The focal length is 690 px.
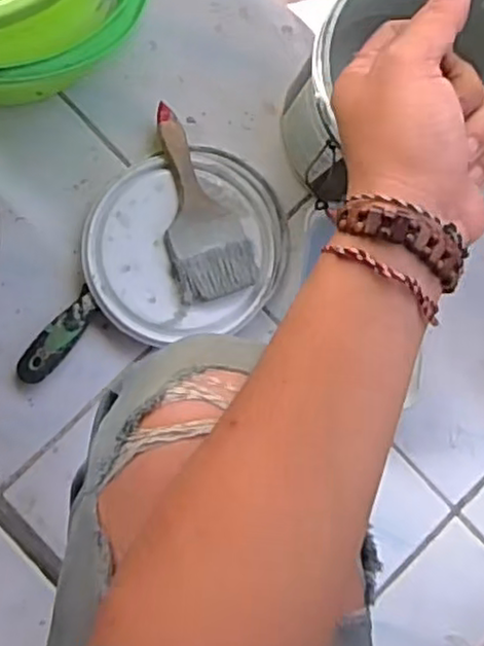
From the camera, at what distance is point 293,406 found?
0.279m

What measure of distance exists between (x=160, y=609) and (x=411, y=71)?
0.744ft

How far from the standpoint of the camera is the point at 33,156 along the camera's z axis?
0.640 meters

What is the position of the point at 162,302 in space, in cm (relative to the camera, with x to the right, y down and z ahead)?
(-7.1, -1.9, 62.3)

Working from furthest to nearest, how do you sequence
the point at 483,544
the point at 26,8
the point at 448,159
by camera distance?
the point at 483,544
the point at 26,8
the point at 448,159

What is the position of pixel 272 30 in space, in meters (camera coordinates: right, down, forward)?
(0.032, -0.290, 0.661)

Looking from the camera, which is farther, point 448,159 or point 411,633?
point 411,633

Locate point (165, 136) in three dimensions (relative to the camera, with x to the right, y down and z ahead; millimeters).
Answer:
(-69, -170, 613)

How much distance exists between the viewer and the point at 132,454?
0.343 m

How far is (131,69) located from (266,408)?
47.6 cm

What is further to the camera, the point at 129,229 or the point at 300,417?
the point at 129,229

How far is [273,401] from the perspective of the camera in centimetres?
28.2

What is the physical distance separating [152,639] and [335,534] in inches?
3.10

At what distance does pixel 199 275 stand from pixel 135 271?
0.059m

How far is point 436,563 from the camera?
2.280ft

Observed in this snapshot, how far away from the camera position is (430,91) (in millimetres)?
268

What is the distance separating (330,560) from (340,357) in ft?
0.254

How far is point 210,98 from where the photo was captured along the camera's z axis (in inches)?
25.86

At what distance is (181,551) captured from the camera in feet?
0.925

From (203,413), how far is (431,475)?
418mm

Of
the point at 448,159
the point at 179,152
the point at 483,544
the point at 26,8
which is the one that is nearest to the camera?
the point at 448,159

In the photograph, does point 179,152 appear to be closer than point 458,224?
No

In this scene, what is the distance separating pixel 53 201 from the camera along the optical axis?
64.5 centimetres
